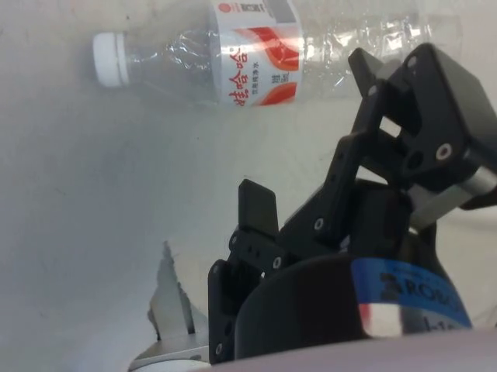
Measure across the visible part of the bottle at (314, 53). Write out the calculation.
Physical size ≈ 22.1 cm
Endpoints: (94, 53), (458, 53)
Apparent size = 458 - 94 = 364 px
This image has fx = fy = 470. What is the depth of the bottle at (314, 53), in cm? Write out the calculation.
Depth = focal length * physical size / apparent size = 470 * 22.1 / 364 = 28.5 cm
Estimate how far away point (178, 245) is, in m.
0.450
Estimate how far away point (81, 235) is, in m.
0.419
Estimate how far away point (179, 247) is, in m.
0.452
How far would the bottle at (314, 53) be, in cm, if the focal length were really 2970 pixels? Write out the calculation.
Depth = focal length * physical size / apparent size = 2970 * 22.1 / 364 = 180.3 cm
